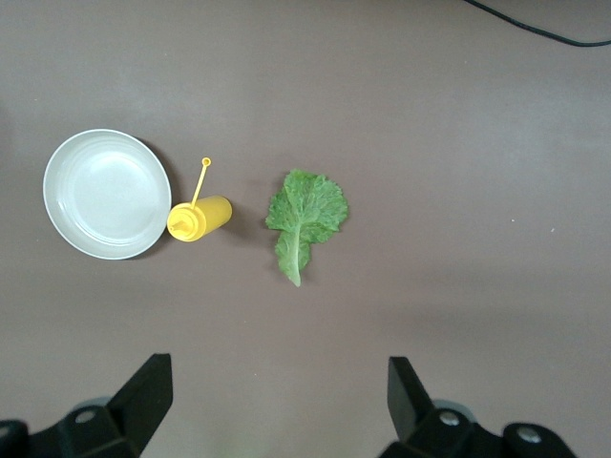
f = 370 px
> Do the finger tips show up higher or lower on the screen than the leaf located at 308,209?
Lower
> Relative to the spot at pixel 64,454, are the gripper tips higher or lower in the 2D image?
Higher
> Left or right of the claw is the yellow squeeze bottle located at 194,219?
Left
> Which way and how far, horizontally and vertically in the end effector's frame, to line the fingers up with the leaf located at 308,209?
Right 1.6 centimetres, then up 4.6 centimetres
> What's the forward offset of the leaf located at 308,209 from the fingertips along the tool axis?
40.3 centimetres
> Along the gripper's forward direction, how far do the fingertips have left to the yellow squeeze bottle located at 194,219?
27.8 centimetres
